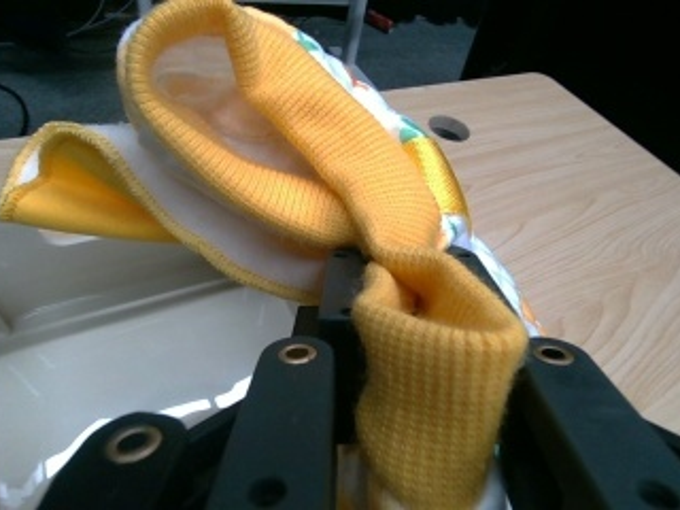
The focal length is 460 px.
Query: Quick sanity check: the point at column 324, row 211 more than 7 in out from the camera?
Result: No.
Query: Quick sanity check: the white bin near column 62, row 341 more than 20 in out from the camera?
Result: No.
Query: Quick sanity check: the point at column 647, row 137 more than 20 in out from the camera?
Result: Yes.
